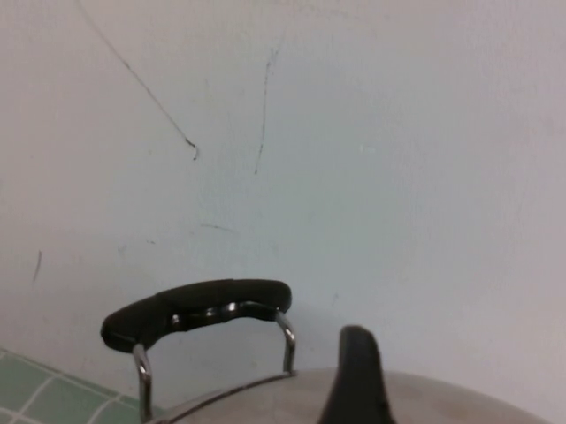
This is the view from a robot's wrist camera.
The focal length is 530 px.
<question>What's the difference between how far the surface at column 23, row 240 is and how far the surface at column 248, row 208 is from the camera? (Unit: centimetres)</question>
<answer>6.4 cm behind.</answer>
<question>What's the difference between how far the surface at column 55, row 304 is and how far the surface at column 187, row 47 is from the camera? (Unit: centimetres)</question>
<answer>10.7 cm behind.</answer>
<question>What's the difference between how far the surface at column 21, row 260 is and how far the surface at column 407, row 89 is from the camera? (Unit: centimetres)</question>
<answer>12.4 cm behind.</answer>
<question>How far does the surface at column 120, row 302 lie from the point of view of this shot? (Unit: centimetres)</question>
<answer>34.4 cm or so.</answer>
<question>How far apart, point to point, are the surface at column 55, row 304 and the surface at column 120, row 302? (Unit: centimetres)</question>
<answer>About 5.3 cm apart.</answer>
